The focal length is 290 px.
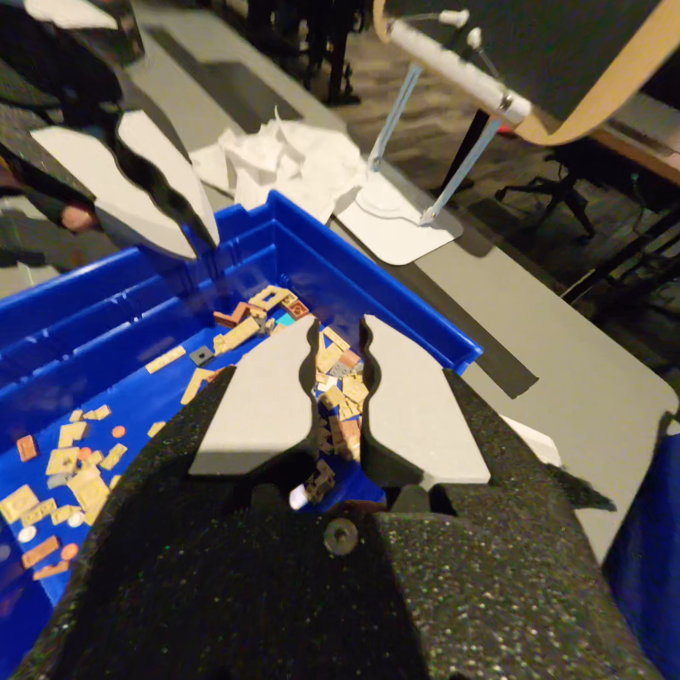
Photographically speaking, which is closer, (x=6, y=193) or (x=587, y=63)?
(x=587, y=63)

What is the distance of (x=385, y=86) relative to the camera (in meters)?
2.773

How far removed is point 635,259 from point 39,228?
2841 mm

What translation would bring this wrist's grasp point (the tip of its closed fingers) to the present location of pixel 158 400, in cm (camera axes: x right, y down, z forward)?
(-14.9, 5.9, 9.0)

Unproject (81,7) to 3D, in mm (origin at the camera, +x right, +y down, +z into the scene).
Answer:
(-377, -485, 417)

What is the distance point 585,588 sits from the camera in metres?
0.047

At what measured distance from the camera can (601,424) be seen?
0.967ft

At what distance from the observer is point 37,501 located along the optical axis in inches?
7.43

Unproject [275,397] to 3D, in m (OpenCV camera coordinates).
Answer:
(-0.019, 0.017, 0.083)

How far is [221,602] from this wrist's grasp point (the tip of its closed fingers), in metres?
0.114

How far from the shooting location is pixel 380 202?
41.5 centimetres

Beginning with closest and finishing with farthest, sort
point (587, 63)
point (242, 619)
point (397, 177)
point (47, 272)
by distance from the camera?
1. point (242, 619)
2. point (587, 63)
3. point (47, 272)
4. point (397, 177)

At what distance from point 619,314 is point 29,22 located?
2254 millimetres

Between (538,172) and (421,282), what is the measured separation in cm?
284.8

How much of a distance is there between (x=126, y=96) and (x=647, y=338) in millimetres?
2246

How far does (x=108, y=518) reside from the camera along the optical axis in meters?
0.055

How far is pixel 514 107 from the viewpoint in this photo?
269 mm

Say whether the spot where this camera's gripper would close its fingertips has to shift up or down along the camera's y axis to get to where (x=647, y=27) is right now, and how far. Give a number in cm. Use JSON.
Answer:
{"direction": "up", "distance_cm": 21.7}

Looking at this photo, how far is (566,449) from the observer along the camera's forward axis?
27.4cm

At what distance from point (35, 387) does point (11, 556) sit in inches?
3.88

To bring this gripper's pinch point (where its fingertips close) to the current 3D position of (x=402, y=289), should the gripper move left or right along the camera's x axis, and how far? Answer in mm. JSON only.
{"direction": "right", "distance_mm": 46}

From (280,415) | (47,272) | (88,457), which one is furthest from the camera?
(47,272)

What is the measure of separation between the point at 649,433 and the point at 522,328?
0.159 meters

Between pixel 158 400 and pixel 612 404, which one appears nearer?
pixel 158 400

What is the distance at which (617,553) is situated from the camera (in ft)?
0.814

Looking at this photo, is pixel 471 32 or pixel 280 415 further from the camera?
pixel 471 32

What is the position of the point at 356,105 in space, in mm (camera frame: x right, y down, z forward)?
(144, -2009, 2446)
